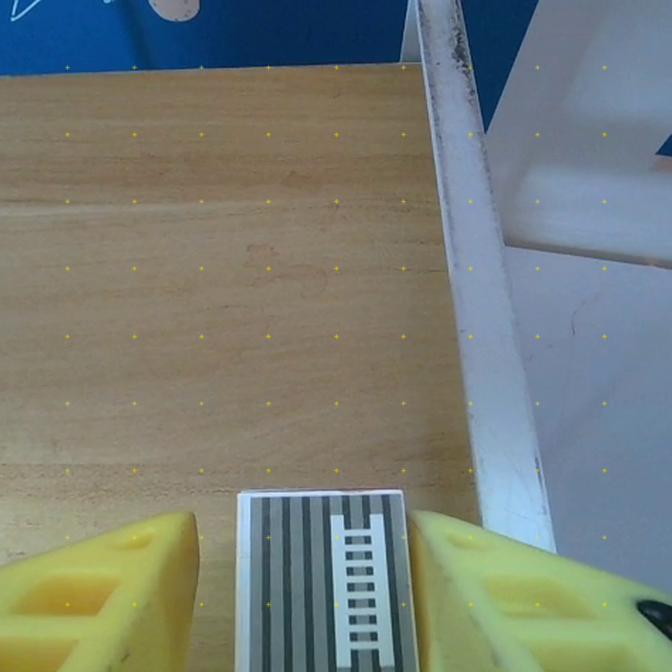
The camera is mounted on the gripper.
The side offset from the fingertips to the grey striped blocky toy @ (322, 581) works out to 0.1 inches to the right.
